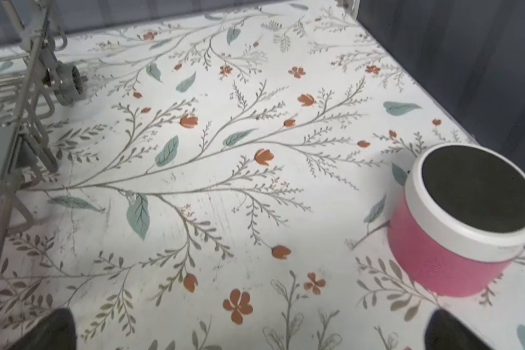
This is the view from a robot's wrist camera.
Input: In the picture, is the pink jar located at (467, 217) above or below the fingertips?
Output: above
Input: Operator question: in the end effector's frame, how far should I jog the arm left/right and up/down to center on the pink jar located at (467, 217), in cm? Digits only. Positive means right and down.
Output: (10.6, 2.7)
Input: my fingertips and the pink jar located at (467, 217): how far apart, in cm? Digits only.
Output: 13.1
